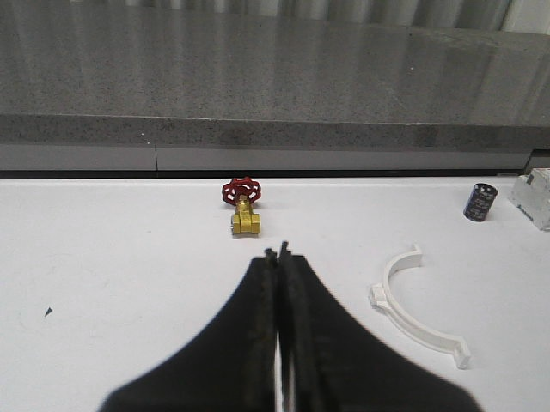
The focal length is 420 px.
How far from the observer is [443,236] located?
55.2 cm

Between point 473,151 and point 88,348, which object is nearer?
point 88,348

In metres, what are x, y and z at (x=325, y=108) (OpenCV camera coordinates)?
(0.074, -0.117, 0.628)

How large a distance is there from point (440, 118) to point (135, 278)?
1.573 ft

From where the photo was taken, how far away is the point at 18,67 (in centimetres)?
64.7

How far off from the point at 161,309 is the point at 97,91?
345mm

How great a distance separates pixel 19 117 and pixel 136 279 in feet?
0.854

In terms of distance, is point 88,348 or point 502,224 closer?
point 88,348

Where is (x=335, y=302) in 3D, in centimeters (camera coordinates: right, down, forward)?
(1.3, 2.6, 9.3)

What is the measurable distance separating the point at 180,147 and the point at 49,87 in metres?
0.202

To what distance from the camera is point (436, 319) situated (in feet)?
1.426

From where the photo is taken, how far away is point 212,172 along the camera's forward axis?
621 mm

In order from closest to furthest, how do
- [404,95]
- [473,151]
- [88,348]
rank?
[88,348] → [473,151] → [404,95]

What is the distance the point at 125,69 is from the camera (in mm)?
686

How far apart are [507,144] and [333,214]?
0.309 meters

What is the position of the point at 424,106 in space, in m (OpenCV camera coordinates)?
(0.237, -0.129, 0.673)

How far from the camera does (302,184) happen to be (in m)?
0.628

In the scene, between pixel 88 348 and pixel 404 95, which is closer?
pixel 88 348

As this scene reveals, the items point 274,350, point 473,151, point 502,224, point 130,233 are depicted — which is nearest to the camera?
point 274,350

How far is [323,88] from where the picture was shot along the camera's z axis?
698mm

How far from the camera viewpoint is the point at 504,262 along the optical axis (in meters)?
0.520

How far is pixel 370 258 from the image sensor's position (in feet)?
1.656

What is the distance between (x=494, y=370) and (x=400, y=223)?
0.217 m
